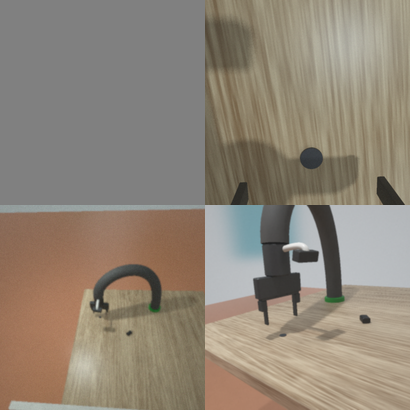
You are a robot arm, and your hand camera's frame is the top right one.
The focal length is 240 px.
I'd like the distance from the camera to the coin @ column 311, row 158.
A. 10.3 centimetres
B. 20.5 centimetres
B
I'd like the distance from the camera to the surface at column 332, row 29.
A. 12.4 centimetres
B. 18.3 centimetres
B
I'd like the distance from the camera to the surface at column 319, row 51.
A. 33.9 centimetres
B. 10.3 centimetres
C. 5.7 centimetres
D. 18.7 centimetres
D
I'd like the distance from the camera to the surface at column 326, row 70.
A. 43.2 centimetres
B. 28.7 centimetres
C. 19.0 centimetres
C
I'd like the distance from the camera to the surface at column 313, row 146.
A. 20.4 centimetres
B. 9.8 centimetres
A
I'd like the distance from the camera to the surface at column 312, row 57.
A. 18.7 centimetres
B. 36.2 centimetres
A
